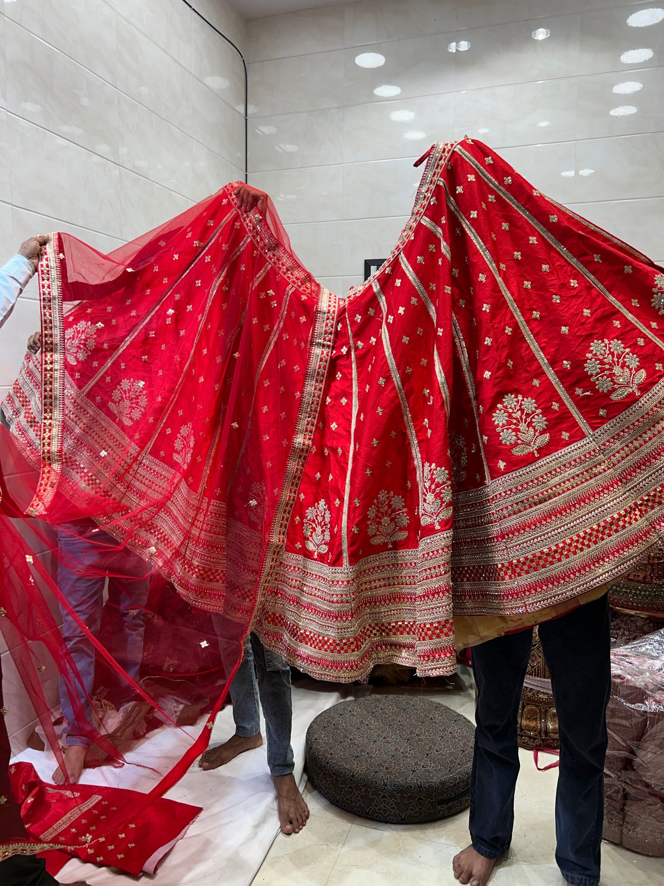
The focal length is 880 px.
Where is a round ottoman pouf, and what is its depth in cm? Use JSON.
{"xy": [391, 757], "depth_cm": 273.5}
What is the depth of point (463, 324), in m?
1.970
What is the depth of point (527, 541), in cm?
192.0
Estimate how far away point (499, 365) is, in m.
1.938
